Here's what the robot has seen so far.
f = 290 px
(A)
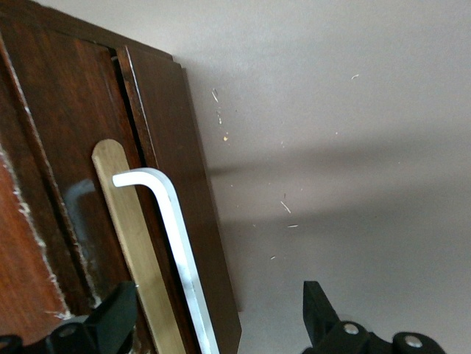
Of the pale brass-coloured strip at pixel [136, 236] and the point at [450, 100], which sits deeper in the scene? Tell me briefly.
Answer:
The point at [450, 100] is farther.
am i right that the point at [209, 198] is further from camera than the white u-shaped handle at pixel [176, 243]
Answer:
yes
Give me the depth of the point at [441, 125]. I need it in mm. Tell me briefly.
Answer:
I'd say 267mm.
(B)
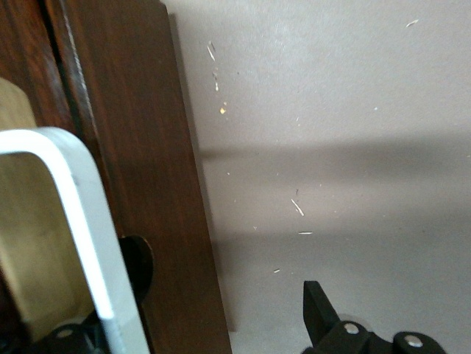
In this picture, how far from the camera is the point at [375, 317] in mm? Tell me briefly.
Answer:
That's 245mm.
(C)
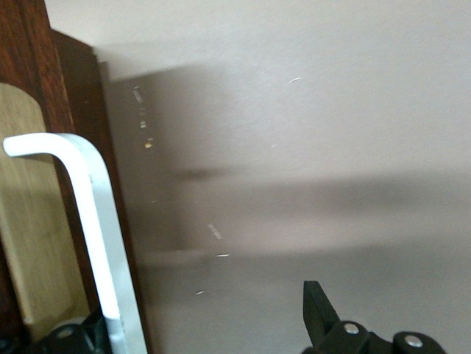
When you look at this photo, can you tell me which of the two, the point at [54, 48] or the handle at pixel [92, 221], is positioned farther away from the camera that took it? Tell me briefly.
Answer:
The point at [54, 48], by depth.
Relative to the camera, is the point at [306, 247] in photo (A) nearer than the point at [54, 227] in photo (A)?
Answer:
no
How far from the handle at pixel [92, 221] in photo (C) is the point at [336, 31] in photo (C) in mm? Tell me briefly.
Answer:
That's roughly 212mm.
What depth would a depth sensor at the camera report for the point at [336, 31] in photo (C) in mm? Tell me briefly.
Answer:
Estimated at 215mm.
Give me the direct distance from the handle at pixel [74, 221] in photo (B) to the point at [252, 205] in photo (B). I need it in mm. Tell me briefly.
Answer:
That's roughly 165mm.
